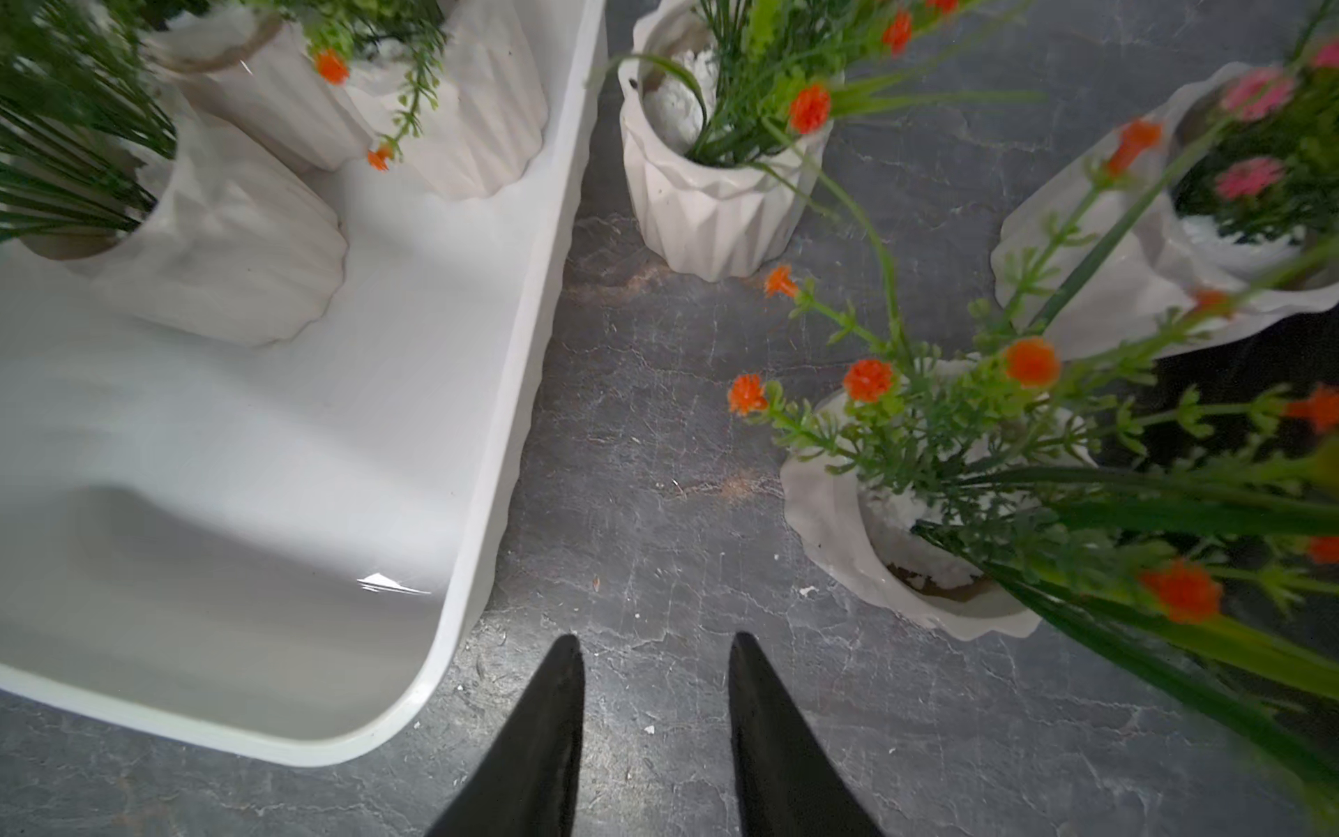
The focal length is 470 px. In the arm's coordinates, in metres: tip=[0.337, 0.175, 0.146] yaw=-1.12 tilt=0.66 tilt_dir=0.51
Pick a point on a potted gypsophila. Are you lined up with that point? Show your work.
Potted gypsophila: at (141, 193)
Spot straight below the gripper: (673, 579)
Error right in the image ≈ -0.208 m
Error up in the image ≈ 0.141 m
Image right, in the arm's axes = (cos(yaw), sin(yaw)) = (cos(-1.12), sin(-1.12)) = (0.436, -0.900)
Image up, in the arm's axes = (-sin(yaw), cos(yaw)) = (0.900, 0.436)
Move = error right × image right + error up × image up = -0.208 × (0.436, -0.900) + 0.141 × (0.900, 0.436) = (0.036, 0.249) m
Target = tip + move = (0.337, 0.175) + (0.036, 0.249) = (0.373, 0.424) m
Distance to move = √(0.036² + 0.249²) = 0.252 m
Lined up (within 0.02 m)? 0.252 ≥ 0.02, so no
